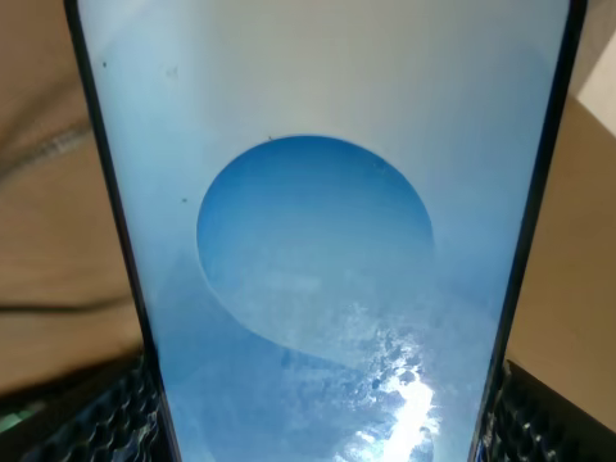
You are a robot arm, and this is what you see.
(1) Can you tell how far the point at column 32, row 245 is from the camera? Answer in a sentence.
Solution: The range from the camera to the point at column 32, row 245 is 22.9 cm.
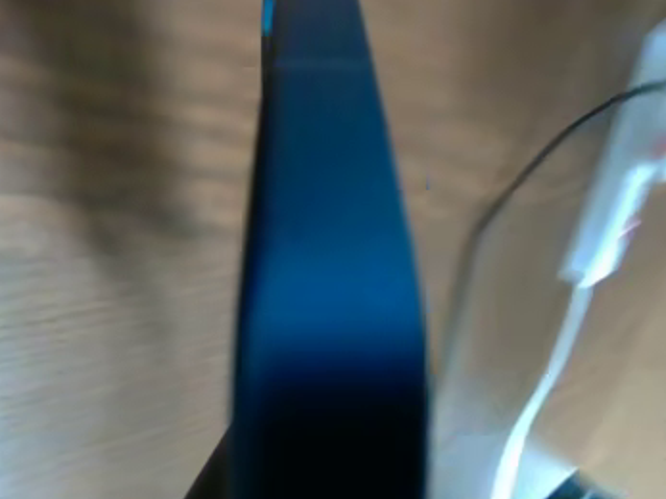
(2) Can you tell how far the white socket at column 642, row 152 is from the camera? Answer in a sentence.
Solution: The range from the camera to the white socket at column 642, row 152 is 47.0 cm.
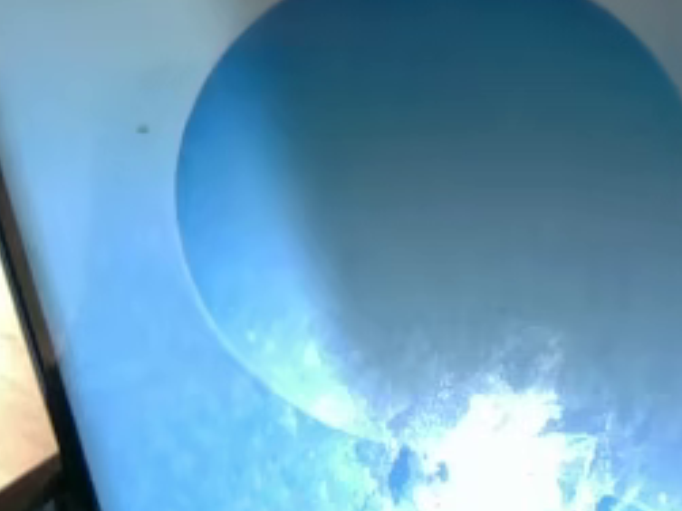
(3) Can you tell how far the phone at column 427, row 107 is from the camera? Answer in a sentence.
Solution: The range from the camera to the phone at column 427, row 107 is 6.6 cm.
